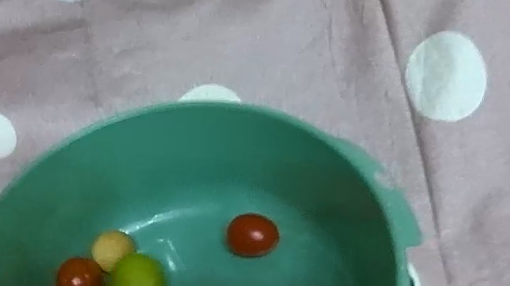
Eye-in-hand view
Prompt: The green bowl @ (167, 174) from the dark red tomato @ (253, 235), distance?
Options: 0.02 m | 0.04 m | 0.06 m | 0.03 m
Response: 0.06 m

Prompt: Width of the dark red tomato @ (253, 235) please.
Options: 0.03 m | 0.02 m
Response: 0.03 m

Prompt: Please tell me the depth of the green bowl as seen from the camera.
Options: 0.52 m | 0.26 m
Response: 0.26 m

